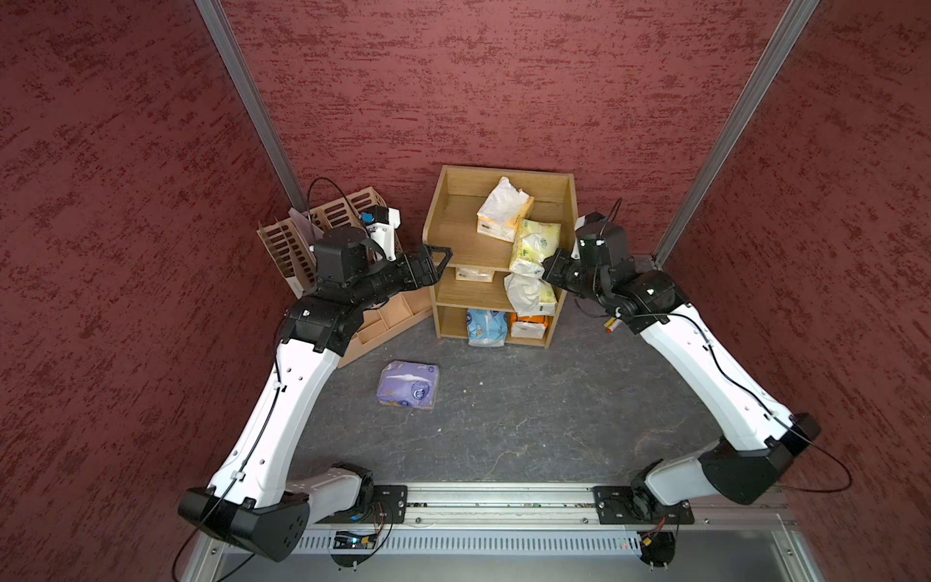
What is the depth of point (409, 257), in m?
0.560
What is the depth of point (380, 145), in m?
0.952
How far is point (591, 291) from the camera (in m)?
0.547
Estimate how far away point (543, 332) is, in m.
0.972
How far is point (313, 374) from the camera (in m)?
0.428
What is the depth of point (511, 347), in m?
1.005
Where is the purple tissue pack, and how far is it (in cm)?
(412, 384), 86.3 cm
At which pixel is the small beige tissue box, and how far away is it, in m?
(462, 275), 0.918 m
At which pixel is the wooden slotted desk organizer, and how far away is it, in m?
(377, 319), 0.982 m
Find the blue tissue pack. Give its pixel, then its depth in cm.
(485, 328), 96.9 cm
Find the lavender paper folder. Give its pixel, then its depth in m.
(310, 232), 0.950 m
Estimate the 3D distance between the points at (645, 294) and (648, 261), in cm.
86.0
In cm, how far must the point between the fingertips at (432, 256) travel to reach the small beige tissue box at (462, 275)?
26.1
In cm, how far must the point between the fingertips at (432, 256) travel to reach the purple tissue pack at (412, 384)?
36.6
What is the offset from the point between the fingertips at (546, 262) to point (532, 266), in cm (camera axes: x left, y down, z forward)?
2.8, 0.7, -0.2
